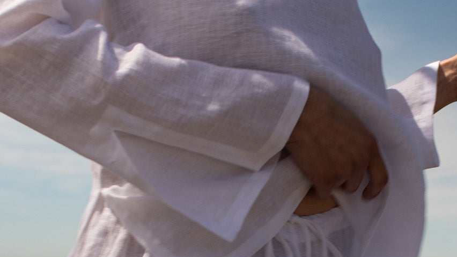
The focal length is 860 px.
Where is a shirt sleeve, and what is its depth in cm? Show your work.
Pixel: (419, 108)
Edge pixels: (413, 73), (428, 167)
Size in pixels = √((428 - 413)² + (167 - 73)²) = 95 px
Actual size ≈ 11.9 cm
Depth = focal length · actual size / size in pixels = 860 · 11.9 / 95 = 107.7 cm
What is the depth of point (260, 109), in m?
0.826
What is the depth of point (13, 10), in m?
0.787
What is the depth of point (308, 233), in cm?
92.9
